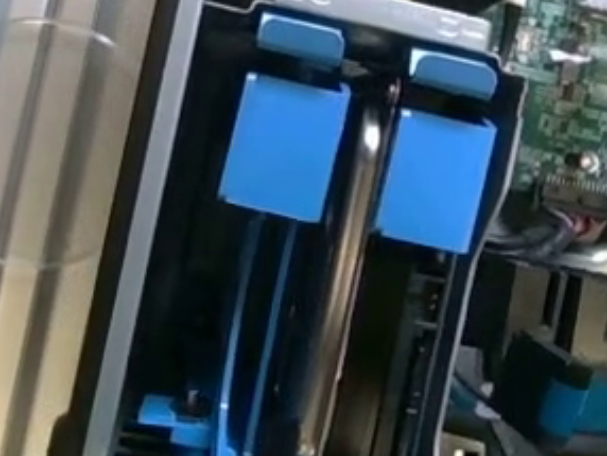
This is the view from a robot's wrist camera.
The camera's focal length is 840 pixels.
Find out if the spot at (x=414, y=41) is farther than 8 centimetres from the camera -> yes
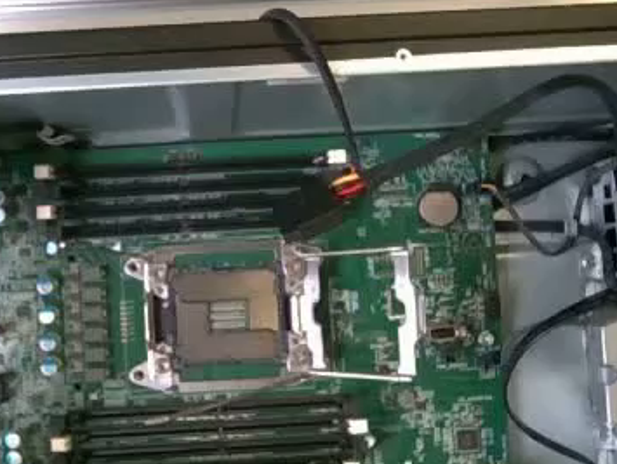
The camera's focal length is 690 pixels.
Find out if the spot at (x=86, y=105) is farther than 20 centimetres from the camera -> yes
